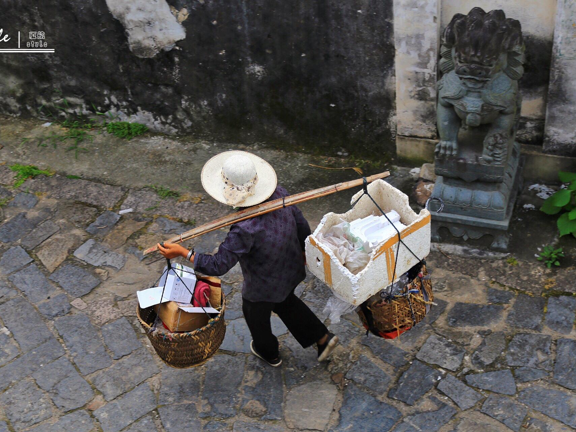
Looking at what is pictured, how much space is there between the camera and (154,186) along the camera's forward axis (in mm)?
6133

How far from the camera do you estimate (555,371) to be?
410cm

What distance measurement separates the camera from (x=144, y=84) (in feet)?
21.8

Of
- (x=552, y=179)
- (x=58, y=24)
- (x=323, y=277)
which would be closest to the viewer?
(x=323, y=277)

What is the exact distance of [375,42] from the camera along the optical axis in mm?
5606

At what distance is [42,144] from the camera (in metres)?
6.82

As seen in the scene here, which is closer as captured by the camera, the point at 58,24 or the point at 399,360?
the point at 399,360

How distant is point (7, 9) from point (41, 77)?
2.44ft

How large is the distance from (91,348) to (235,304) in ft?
3.51

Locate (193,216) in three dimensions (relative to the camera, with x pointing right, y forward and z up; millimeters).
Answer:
(-829, 5731, -4)

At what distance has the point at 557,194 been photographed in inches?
200

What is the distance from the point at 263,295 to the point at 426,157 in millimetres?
2630

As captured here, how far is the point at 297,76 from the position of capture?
238 inches

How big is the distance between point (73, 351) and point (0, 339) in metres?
0.58

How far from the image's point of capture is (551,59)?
16.5 feet

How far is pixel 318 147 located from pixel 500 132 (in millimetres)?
2038

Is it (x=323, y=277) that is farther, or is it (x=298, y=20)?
(x=298, y=20)

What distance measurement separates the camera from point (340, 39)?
572 centimetres

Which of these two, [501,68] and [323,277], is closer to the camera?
[323,277]

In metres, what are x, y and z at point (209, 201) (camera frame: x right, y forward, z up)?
(-0.70, 5.90, 0.13)

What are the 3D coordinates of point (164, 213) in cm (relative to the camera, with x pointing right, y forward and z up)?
(-110, 581, 3)

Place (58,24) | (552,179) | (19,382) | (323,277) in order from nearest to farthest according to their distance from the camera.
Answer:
(323,277) < (19,382) < (552,179) < (58,24)

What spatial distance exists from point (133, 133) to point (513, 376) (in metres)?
4.49
